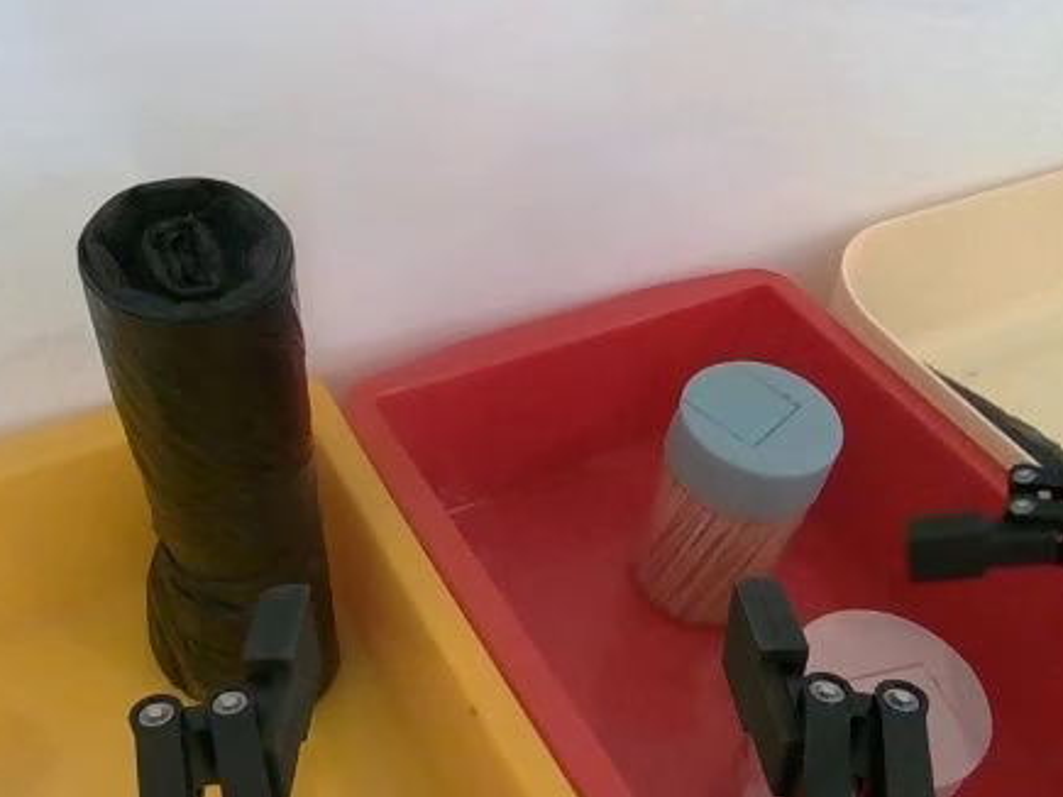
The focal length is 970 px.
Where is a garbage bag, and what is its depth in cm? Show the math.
Position in the image: (204, 414)
Endpoints: (130, 446), (310, 426)
Apparent size = sqrt((310 - 130)^2 + (446 - 426)^2) = 181 px
Real size: about 3.9 cm
Distance = focal length * real size / apparent size = 970 * 3.9 / 181 = 20.9 cm
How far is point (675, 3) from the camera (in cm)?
28.2
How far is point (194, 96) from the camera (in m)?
0.232
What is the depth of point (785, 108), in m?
0.334
